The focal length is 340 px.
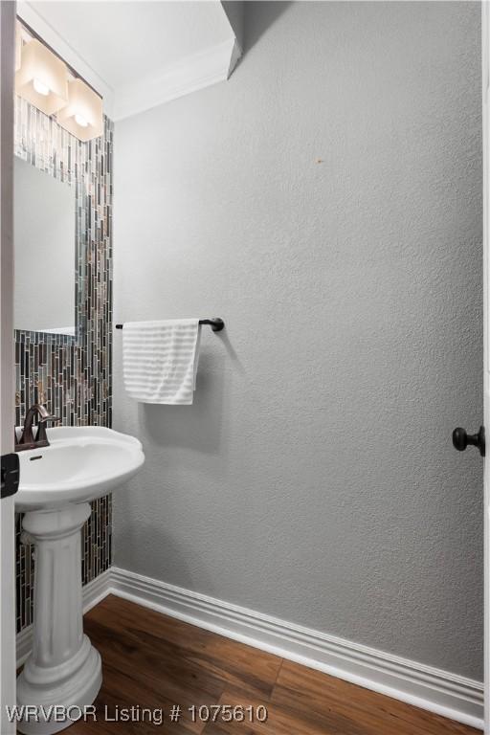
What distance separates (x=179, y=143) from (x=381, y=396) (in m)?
1.29

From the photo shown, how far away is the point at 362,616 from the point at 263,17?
7.02ft

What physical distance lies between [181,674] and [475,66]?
210cm

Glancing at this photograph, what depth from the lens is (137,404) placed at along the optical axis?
4.95 ft

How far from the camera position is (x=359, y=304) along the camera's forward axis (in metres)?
1.12

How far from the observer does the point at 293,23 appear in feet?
3.97

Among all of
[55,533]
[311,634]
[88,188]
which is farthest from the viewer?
[88,188]

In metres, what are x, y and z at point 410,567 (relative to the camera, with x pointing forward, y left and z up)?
(1.06, -0.52, -0.62)

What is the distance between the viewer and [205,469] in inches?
53.3

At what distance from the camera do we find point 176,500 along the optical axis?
1409 millimetres

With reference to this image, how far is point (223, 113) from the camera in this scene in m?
1.32

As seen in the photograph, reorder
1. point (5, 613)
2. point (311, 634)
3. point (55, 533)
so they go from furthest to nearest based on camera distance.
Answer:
point (311, 634)
point (55, 533)
point (5, 613)

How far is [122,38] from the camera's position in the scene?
1.31 meters

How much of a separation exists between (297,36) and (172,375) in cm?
130

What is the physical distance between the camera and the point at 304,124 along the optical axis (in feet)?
3.89

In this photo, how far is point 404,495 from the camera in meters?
1.07

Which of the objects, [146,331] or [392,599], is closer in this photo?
[392,599]

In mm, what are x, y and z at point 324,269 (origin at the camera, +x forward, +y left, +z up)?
(1162, -274, 336)

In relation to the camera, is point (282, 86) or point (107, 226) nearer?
point (282, 86)

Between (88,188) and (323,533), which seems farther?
(88,188)

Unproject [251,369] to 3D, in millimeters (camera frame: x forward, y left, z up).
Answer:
(1281, -24, -9)

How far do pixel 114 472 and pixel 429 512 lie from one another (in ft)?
3.11

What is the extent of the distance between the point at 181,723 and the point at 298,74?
212cm
